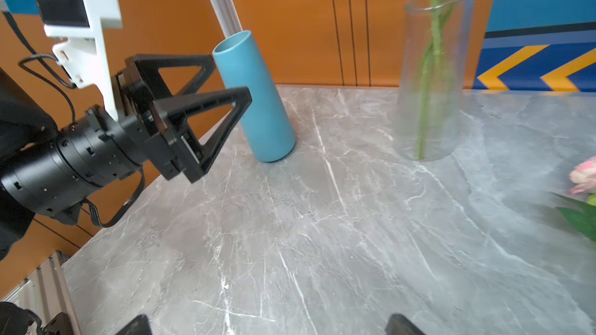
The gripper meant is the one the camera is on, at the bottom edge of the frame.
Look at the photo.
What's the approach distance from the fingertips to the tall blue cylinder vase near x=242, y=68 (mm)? around 364 millimetres
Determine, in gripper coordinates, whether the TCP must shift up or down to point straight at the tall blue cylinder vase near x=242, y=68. up
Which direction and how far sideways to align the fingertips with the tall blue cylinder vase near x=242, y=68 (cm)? left 3.7 centimetres
